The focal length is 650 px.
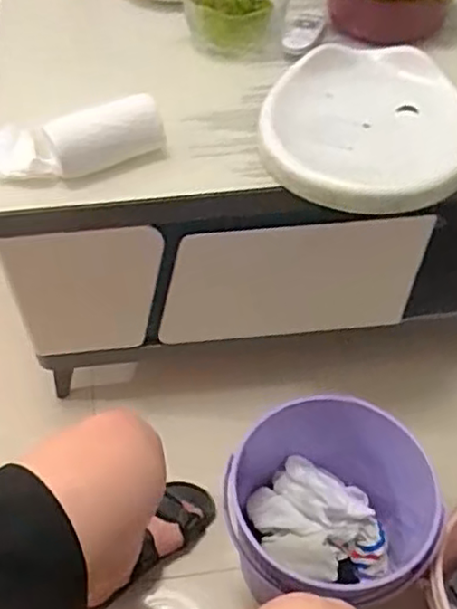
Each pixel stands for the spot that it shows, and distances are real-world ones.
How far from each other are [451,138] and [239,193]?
0.26m

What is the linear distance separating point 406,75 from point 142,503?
65.4 centimetres

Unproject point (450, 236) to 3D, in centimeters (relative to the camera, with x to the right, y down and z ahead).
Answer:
(39.4, -11.8, 119.3)

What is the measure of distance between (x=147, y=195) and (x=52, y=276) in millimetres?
195

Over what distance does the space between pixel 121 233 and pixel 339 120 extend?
318 millimetres

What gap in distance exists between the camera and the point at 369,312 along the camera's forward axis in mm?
1048

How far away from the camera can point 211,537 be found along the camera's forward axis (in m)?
1.01

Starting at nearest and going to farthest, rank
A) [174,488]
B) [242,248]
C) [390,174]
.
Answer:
[390,174], [242,248], [174,488]

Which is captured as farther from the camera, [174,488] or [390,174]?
[174,488]

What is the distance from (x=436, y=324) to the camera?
1.12 m

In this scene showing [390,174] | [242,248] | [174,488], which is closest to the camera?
[390,174]

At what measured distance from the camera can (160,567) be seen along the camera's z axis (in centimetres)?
98.1

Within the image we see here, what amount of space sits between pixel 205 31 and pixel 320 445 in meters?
0.63

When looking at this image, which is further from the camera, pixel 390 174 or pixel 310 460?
pixel 310 460

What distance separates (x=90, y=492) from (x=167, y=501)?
50.2 centimetres

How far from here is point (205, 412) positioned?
1193mm

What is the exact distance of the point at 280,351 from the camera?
1.13 metres

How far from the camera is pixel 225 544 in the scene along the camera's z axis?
1.00 metres

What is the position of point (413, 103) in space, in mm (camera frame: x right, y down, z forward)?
(238, -257, 882)

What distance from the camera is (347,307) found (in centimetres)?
103.3

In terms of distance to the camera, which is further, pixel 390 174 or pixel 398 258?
pixel 398 258

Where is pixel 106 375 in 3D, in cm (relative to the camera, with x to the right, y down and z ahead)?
(-21.2, 12.5, 111.7)

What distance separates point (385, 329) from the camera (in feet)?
3.67
